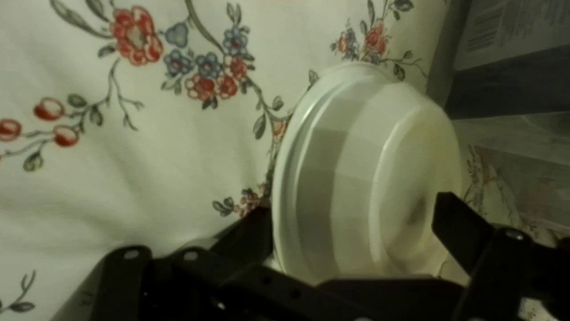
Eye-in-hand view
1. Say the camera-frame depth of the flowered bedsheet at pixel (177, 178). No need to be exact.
I'd estimate 11cm.
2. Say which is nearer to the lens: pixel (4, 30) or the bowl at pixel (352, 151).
Pixel (4, 30) is the nearer one.
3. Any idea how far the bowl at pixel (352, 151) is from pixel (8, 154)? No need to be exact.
Around 11cm.
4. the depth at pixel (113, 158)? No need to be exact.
Estimated at 10cm.
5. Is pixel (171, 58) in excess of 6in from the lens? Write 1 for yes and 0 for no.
0
